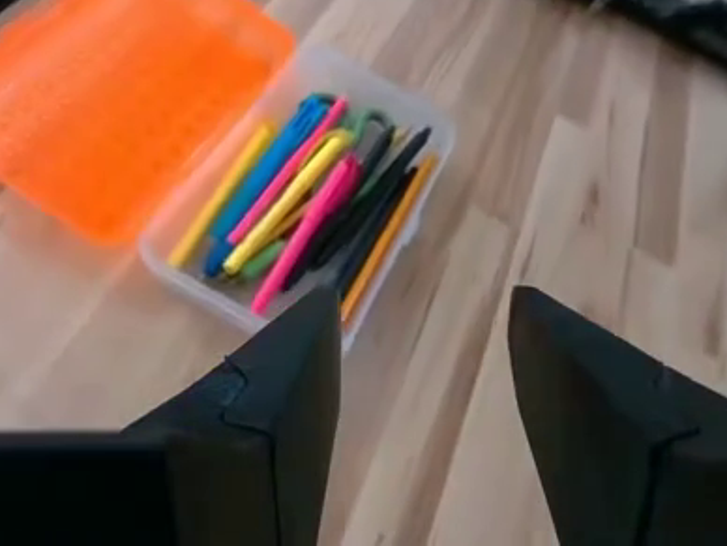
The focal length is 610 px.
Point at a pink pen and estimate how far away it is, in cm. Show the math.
Location: (330, 197)
Endpoints: (254, 309), (357, 159)
Size in pixels = √((357 − 254)² + (309 − 159)²) = 182 px
Physical size ≈ 12.2 cm
Distance = focal length × physical size ÷ size in pixels = 610 × 12.2 ÷ 182 = 40.9 cm
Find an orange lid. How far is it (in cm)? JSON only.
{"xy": [132, 66], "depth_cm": 42.6}
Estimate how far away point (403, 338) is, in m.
0.390
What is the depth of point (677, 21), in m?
0.664
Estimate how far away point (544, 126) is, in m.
0.538
